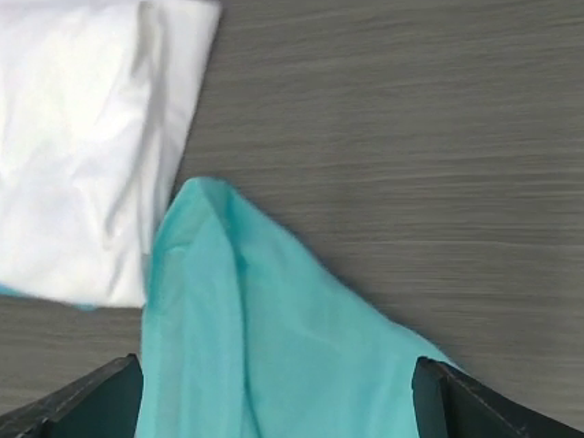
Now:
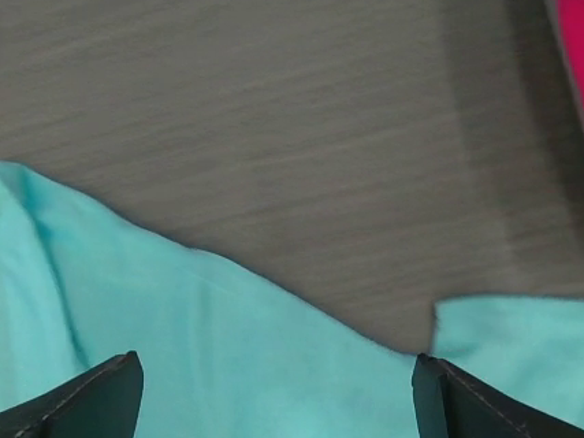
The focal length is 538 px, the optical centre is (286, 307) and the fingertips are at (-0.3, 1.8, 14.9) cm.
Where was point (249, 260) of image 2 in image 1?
[453, 349]
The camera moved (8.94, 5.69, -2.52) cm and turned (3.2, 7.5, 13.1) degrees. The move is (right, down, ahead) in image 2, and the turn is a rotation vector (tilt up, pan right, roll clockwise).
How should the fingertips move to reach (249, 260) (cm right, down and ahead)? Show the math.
In image 1: (453, 349)
Lens distortion: small
With the camera's turn undone = (453, 349) rotated by (-3.2, -7.5, -13.1) degrees = (388, 347)
Parallax in x = 388 - 249 = 139 px
Pixels from centre = 388 - 286 = 102 px
Depth = (focal length * move right - pixels from centre * move ahead) / parallax = (538 * 8.94 - 102 * (-2.52)) / 139 = (4809.72 - (-257.04)) / 139 = 5066.76 / 139 = 36.5 cm
Right of the camera = (x - centre x) * depth / focal length = (249 - 286) * 36.5 / 538 = -2.5 cm
Down from the camera = (y - centre y) * depth / focal length = (260 - 307) * 36.5 / 538 = -3.2 cm
From the fingertips = (right, down, depth) - fingertips = (-2.5, -3.2, 36.5) - (-0.3, 1.8, 14.9) = (-2.2, -5.0, 21.6) cm
Would closing now pinch that exact spot? no
